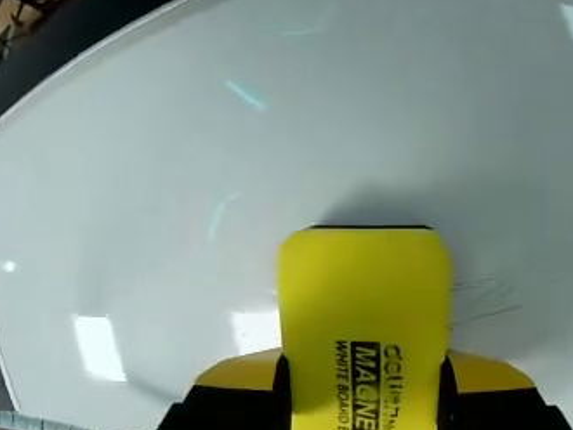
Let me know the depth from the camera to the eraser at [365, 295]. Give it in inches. 3.6 inches
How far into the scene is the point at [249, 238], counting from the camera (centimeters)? 14.0 centimeters
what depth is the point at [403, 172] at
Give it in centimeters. 11.9 centimeters
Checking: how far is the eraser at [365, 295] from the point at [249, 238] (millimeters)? 60 millimeters
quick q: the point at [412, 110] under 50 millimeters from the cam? no
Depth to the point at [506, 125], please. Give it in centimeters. 10.5 centimeters
